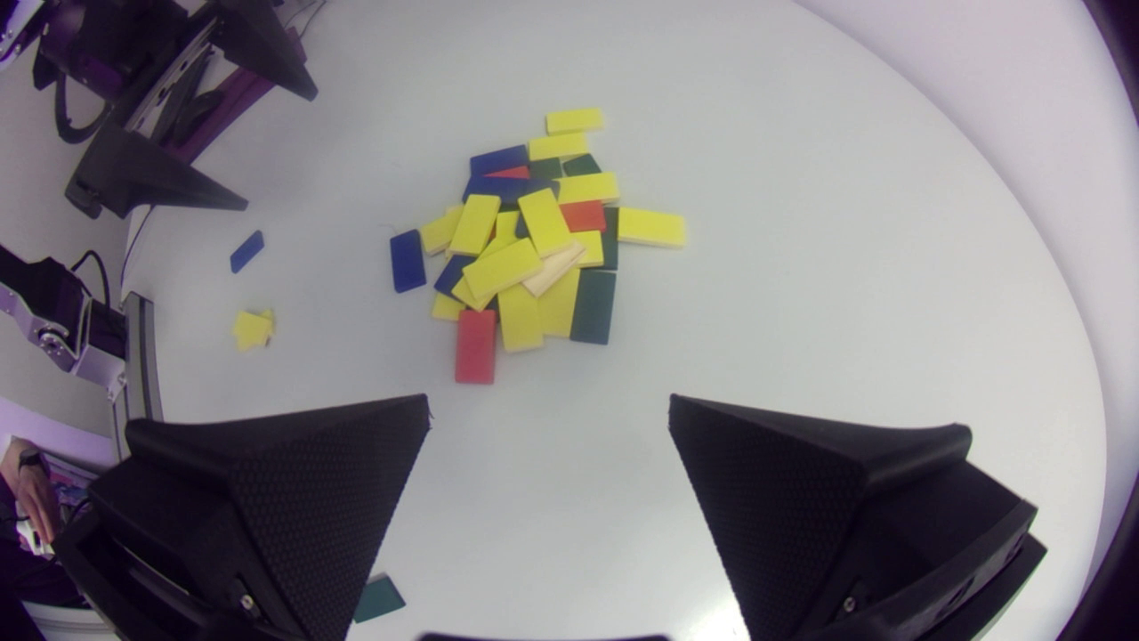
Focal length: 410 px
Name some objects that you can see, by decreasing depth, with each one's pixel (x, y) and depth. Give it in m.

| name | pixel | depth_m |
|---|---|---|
| yellow block | [585, 119] | 0.285 |
| blue block | [510, 158] | 0.279 |
| yellow block | [561, 145] | 0.276 |
| dark green block | [585, 164] | 0.268 |
| yellow block | [436, 235] | 0.256 |
| blue block | [408, 271] | 0.254 |
| yellow block | [603, 187] | 0.251 |
| yellow block | [477, 219] | 0.247 |
| red block | [588, 215] | 0.245 |
| yellow block | [445, 307] | 0.240 |
| yellow block | [647, 227] | 0.239 |
| yellow block | [591, 240] | 0.238 |
| dark green block | [594, 300] | 0.232 |
| yellow block | [556, 306] | 0.231 |
| yellow block | [549, 233] | 0.230 |
| red block | [476, 340] | 0.226 |
| yellow block | [488, 275] | 0.224 |
| yellow block | [521, 329] | 0.223 |

